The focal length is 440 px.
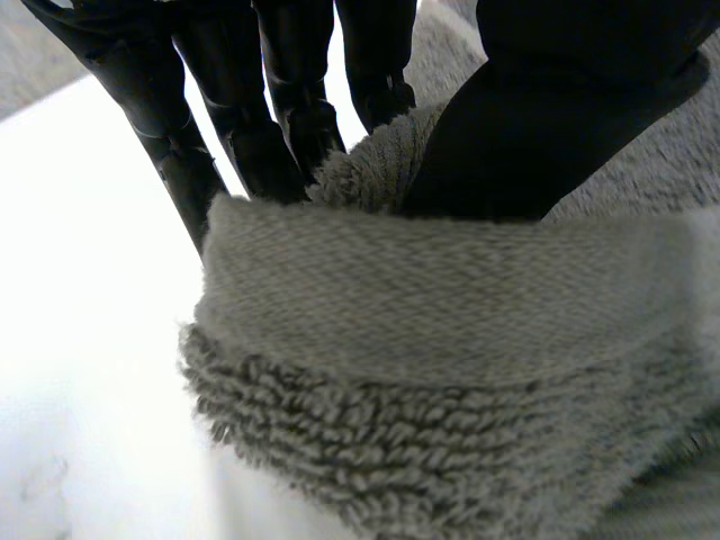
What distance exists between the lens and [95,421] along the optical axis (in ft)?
0.54

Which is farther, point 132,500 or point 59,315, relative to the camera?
point 59,315

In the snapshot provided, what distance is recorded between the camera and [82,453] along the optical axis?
0.513 feet

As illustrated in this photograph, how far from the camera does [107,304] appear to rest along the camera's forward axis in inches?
8.23

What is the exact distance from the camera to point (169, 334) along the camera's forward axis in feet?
0.60

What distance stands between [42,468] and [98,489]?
31mm

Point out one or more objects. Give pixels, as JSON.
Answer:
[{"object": "towel", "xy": [450, 326]}]

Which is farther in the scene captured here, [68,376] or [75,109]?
[75,109]

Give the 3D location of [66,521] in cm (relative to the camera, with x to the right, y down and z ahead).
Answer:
(-9.5, 8.0, 14.1)

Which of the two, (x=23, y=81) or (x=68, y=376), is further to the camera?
(x=23, y=81)

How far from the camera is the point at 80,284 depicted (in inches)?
8.99

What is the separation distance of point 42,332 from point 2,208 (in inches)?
7.49

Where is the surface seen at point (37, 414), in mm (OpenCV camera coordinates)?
(-130, 57, 176)

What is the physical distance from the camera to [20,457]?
0.541 ft

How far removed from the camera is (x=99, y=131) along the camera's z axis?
1.261ft

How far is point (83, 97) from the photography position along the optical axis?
1.596 feet

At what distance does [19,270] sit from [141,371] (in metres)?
0.15

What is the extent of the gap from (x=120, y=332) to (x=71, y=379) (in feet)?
0.09
